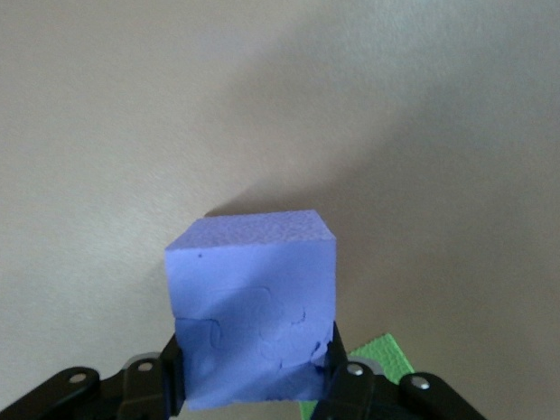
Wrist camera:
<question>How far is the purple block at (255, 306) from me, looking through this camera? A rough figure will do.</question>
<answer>12 cm.</answer>
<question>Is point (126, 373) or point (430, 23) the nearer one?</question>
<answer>Point (126, 373).</answer>
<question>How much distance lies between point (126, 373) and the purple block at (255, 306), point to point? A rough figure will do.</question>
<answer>5 cm.</answer>
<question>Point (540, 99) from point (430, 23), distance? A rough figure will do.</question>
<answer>7 cm.</answer>
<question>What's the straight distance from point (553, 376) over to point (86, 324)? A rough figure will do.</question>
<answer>27 cm.</answer>
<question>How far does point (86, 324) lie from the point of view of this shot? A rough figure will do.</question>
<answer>19 cm.</answer>
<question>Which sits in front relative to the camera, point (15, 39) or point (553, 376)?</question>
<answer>Point (15, 39).</answer>
